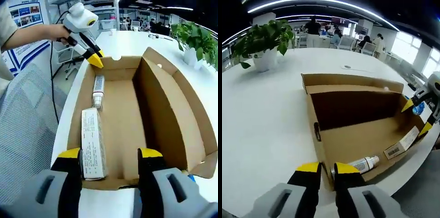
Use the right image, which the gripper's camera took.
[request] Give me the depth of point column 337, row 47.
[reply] 225.4 centimeters or so.
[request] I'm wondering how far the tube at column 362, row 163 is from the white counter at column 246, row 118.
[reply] My estimate is 32.3 centimeters.
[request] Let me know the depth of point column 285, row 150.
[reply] Looks like 17.0 centimeters.
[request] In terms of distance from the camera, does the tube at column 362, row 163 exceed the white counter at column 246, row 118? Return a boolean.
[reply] False
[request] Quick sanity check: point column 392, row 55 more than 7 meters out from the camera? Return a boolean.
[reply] False
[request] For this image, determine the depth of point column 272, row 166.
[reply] It's about 14.0 centimeters away.
